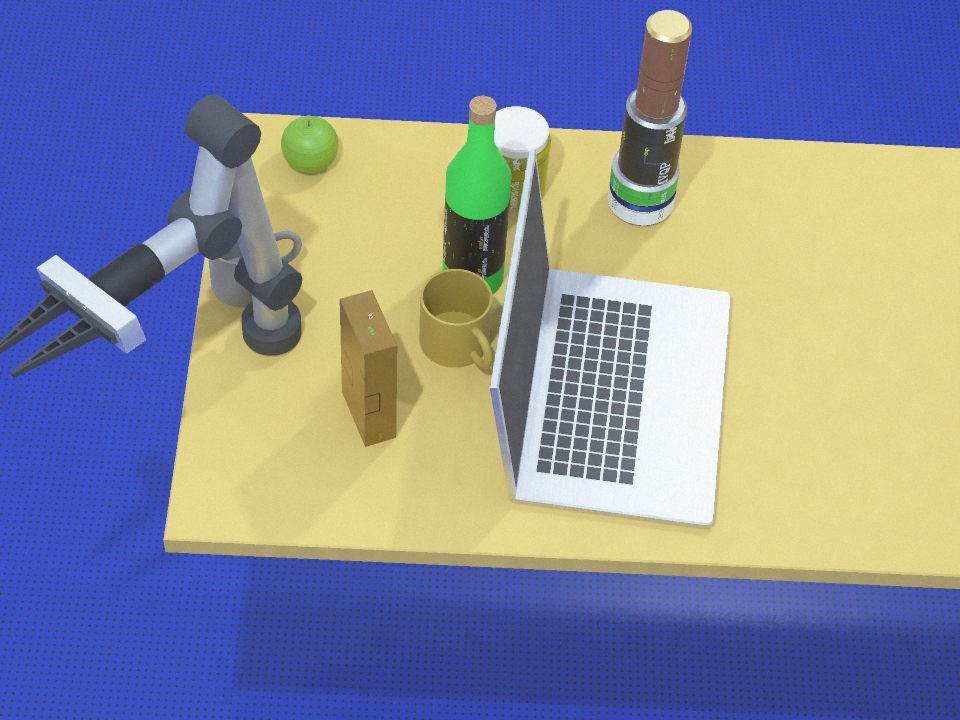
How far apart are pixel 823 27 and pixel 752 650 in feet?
4.521

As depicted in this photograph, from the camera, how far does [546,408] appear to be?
2.327m

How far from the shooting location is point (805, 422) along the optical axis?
2.346 metres

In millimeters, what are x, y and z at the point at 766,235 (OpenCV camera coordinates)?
(363, -158, 2518)

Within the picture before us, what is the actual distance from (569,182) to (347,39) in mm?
1311

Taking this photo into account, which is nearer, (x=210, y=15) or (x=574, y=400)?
(x=574, y=400)

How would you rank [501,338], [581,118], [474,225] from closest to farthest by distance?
[501,338] < [474,225] < [581,118]

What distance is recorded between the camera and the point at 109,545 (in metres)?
3.076

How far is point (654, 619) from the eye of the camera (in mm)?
3037

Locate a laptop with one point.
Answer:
[607,386]

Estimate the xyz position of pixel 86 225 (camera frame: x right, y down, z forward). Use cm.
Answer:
(-68.4, -23.4, 345.9)

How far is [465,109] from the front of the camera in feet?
12.015

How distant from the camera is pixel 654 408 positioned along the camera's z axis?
2.335 meters

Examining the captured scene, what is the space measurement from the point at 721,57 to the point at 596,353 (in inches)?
60.47

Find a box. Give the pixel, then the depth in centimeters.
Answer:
(368,367), 217.8 centimeters

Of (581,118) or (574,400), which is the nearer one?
(574,400)

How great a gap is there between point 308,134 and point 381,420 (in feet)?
1.423

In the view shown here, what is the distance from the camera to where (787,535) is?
2251 mm

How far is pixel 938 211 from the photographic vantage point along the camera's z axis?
255.4 centimetres
